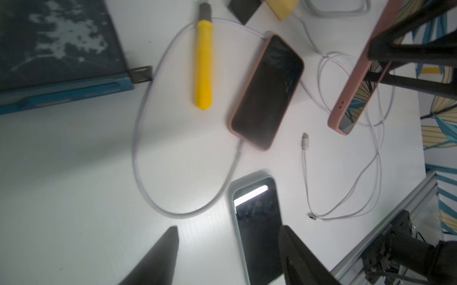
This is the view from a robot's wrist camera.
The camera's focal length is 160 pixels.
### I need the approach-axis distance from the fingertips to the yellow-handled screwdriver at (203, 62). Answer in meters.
0.139 m.

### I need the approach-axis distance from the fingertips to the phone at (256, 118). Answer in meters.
0.145 m.

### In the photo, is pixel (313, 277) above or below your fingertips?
Below.

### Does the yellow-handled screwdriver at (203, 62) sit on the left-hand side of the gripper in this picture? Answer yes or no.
yes

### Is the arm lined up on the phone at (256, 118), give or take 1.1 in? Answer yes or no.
no

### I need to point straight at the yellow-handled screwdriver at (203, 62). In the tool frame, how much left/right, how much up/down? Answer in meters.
Left by 0.028 m / up by 0.081 m.

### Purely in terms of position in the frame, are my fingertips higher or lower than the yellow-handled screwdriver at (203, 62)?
Lower.

